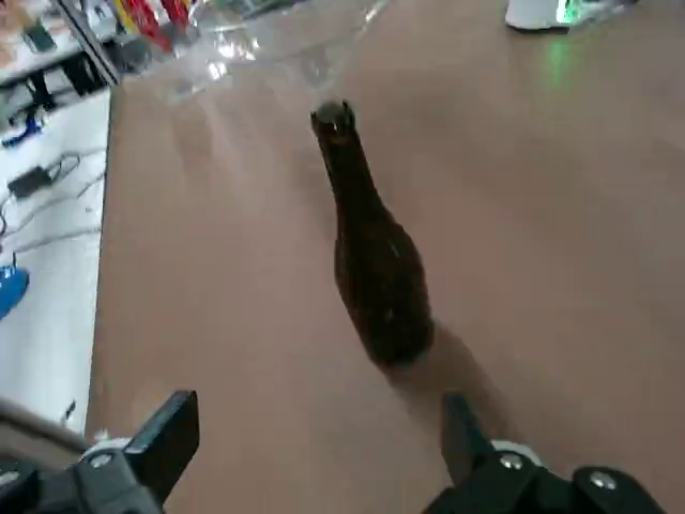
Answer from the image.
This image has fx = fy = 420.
to reach the dark bottle at (376,269) do the jaws go right? (Y/N) Y
How far ahead, along the approach direction, is the dark bottle at (376,269) from the gripper fingers, in m? A rough figure will do. 0.21 metres
